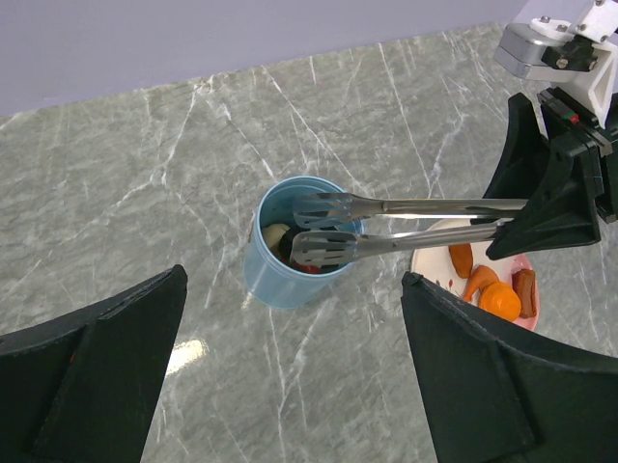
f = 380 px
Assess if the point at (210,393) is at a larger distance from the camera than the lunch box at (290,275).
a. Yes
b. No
a
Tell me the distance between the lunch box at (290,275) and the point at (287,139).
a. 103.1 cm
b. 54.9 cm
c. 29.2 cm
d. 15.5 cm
c
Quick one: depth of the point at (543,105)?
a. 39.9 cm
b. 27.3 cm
b
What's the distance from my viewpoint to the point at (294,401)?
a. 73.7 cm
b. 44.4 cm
b
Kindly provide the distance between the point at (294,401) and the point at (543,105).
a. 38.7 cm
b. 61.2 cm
a
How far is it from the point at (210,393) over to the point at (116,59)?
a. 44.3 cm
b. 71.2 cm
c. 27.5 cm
a
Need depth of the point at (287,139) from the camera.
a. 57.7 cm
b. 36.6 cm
a
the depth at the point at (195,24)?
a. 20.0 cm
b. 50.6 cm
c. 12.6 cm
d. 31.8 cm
b
